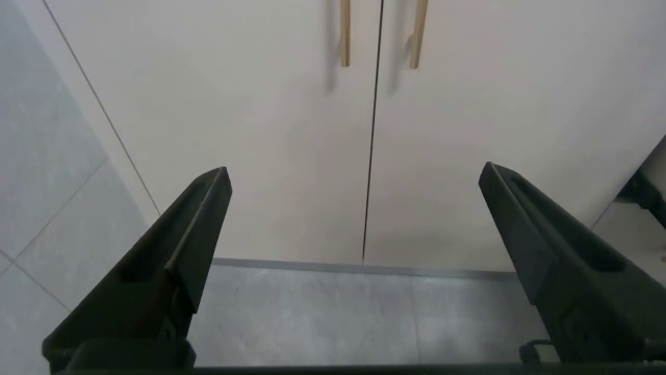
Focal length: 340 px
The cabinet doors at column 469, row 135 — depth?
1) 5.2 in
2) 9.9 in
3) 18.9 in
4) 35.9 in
3
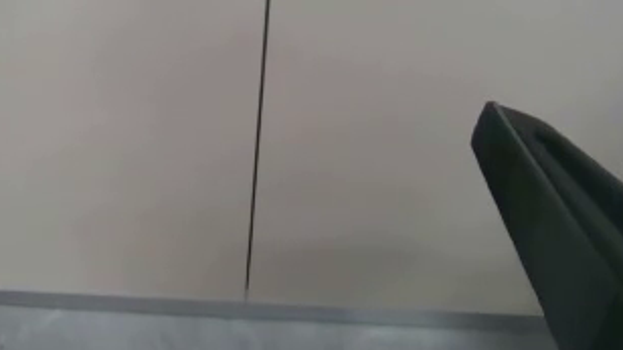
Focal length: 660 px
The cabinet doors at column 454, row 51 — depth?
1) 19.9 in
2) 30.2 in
1
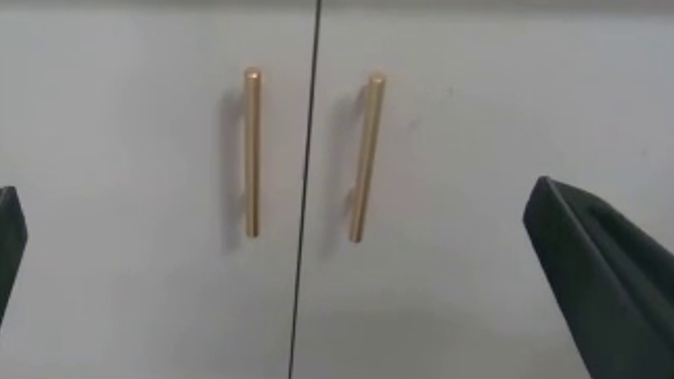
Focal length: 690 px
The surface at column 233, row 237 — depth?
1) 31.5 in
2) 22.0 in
2
